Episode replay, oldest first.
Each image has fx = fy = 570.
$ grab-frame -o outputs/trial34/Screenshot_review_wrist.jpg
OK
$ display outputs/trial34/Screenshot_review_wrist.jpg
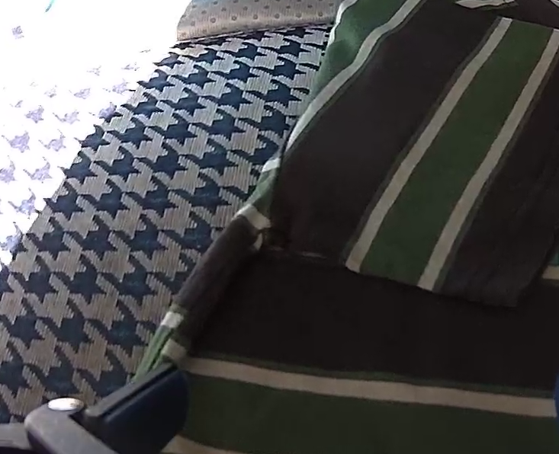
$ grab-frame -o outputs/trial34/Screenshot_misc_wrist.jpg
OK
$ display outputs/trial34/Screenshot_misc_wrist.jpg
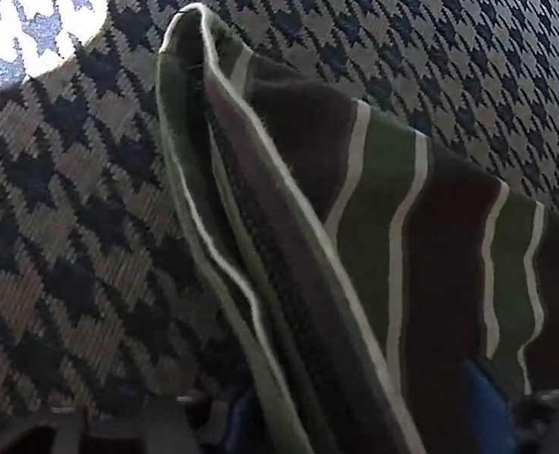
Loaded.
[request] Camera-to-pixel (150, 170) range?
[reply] 0.169 metres
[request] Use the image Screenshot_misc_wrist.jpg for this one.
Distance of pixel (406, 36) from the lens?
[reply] 0.253 metres
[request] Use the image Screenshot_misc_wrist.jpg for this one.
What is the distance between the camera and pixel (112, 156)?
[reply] 0.164 metres
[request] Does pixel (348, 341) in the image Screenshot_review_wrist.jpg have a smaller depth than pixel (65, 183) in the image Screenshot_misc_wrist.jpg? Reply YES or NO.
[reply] NO
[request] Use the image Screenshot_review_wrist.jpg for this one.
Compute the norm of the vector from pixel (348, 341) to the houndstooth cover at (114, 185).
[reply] 0.142 metres
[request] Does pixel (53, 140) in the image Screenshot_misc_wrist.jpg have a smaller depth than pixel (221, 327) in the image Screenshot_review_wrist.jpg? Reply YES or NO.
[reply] YES
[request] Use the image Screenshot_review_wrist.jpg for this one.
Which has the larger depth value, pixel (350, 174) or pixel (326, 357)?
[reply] pixel (350, 174)
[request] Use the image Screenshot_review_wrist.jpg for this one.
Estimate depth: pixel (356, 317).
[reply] 0.199 metres
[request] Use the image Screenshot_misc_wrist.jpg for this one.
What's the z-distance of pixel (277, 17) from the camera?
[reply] 0.216 metres
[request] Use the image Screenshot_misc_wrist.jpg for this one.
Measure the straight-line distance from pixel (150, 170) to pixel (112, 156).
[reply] 0.013 metres
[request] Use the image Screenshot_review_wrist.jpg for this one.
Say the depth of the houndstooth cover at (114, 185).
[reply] 0.270 metres
